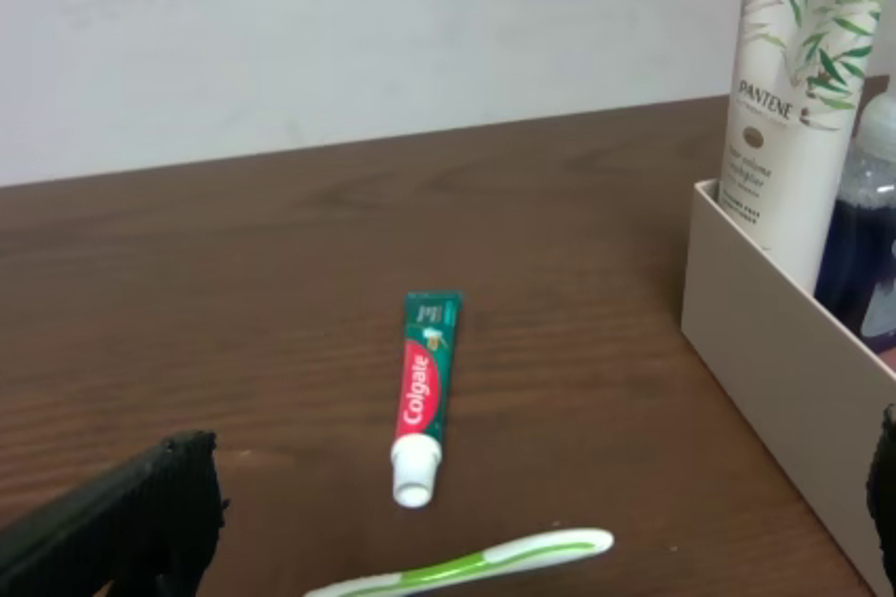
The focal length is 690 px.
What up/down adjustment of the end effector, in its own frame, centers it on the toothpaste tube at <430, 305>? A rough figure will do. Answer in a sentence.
The up/down move of the end effector in its own frame that lines it up with the toothpaste tube at <430, 305> is 6 inches down.
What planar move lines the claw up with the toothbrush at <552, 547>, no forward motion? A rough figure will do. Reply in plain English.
0 inches to the right and 6 inches down, then it's aligned.
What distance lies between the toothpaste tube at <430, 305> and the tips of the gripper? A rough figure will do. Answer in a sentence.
The toothpaste tube at <430, 305> is 12 inches away.
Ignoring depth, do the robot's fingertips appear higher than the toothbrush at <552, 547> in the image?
Yes.
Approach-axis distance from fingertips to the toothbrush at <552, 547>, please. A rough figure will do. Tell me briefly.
About 4 inches.
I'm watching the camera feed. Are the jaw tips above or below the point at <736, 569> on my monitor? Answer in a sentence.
In the image, the jaw tips are above the point at <736, 569>.
